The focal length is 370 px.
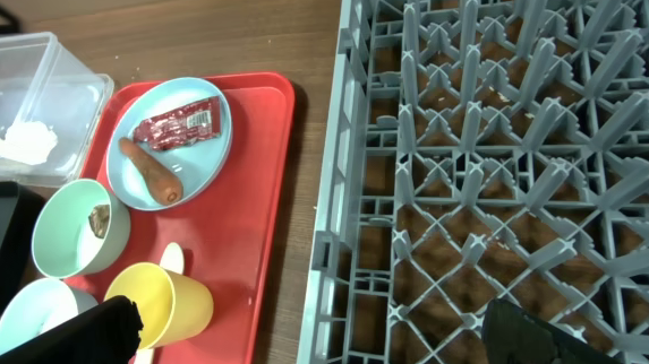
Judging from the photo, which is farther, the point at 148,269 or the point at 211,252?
the point at 211,252

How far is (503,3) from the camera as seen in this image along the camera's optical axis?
15.13 inches

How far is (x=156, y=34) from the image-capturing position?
1.844ft

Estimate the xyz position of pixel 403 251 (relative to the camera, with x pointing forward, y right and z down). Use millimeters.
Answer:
(309, 66, 58)

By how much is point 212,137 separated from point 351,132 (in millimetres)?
200

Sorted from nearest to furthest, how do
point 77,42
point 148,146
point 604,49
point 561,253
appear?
1. point 561,253
2. point 604,49
3. point 148,146
4. point 77,42

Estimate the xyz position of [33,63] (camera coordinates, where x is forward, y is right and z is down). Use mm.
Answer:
(539, -447, -182)

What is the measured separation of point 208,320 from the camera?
369 mm

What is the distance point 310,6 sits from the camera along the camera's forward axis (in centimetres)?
49.0

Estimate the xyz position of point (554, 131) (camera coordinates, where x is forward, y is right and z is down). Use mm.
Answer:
(337, 207, -45)

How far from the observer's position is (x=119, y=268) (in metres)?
0.43

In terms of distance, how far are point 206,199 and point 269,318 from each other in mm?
156

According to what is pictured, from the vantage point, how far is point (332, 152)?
291 mm

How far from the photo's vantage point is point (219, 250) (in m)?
0.40

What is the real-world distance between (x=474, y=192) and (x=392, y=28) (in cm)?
21.7

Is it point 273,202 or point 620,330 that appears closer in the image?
point 620,330

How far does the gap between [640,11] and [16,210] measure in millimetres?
734

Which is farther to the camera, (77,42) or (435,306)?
(77,42)

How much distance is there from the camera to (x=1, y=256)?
0.44m

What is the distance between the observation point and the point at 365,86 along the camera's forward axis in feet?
1.27

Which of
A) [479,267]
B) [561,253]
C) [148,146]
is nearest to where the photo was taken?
[561,253]

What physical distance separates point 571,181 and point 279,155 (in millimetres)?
275

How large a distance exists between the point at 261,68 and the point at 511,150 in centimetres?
31.1
